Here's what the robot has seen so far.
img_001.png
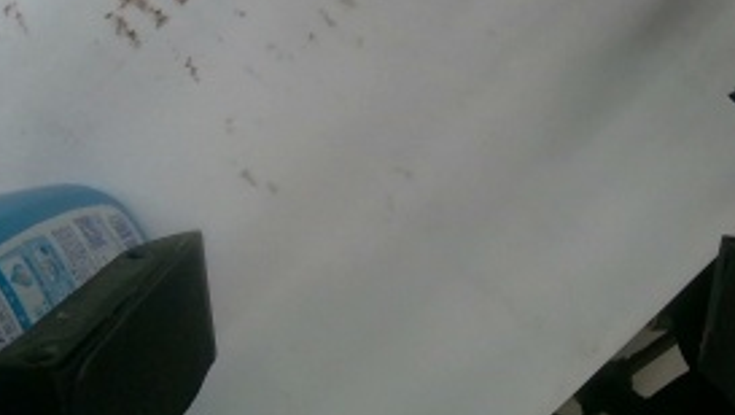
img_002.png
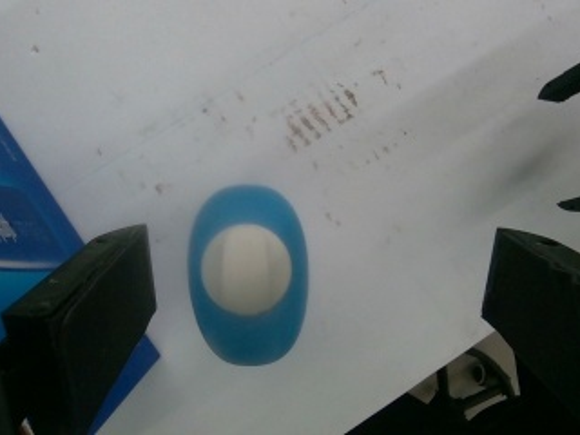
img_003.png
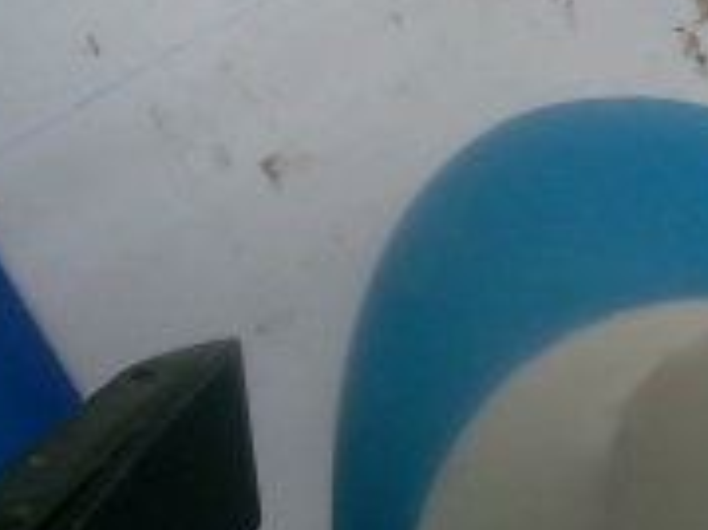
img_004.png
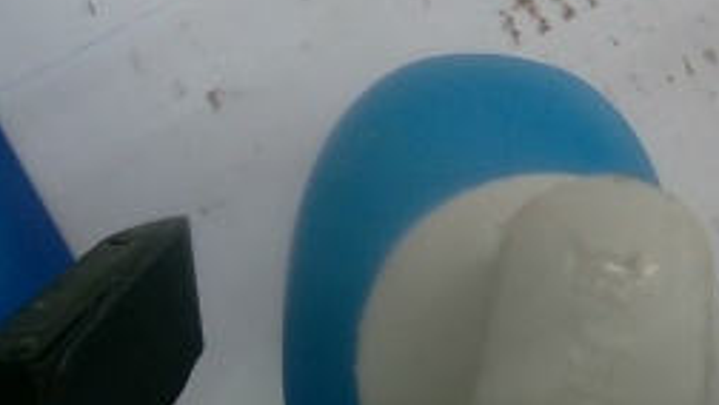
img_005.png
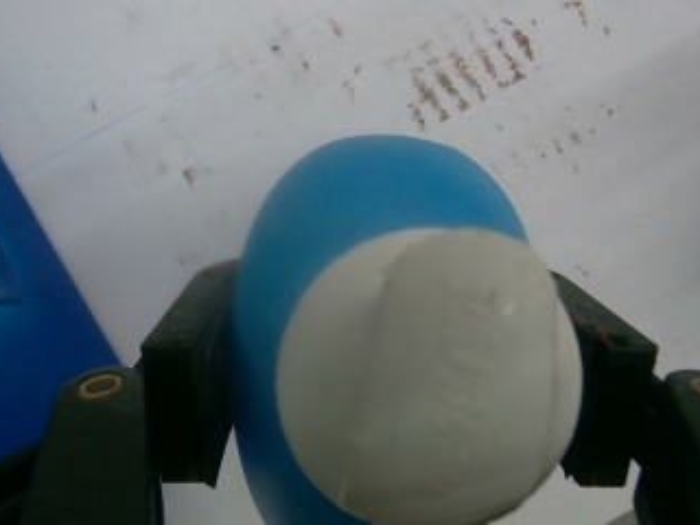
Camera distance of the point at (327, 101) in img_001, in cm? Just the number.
22.6

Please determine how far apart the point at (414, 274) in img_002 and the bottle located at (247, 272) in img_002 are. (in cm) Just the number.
24.2

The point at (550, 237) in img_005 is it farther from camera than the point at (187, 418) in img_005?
Yep.

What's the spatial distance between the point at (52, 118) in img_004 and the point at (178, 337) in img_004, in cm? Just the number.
18.0

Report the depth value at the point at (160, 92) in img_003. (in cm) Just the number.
24.8

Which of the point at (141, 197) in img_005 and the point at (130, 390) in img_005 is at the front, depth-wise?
point at (130, 390) in img_005

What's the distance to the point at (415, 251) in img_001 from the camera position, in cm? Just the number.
23.7

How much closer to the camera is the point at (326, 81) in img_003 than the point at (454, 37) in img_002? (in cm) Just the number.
11.1

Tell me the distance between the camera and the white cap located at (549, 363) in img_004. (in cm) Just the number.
4.4

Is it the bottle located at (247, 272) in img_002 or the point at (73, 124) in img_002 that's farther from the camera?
point at (73, 124) in img_002

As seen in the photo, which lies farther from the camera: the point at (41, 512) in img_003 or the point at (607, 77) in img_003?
point at (607, 77) in img_003

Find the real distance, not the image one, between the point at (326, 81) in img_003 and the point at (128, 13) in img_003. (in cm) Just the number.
5.6

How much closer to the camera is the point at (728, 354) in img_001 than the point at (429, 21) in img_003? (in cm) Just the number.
14.9

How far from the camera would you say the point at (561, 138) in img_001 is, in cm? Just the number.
23.6

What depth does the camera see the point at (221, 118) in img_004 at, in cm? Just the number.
24.0

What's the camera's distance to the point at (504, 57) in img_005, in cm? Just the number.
24.3

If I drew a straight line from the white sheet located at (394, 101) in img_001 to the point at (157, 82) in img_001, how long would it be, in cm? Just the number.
8.8

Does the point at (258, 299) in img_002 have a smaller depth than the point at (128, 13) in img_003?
Yep.

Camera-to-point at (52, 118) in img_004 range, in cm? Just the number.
24.2

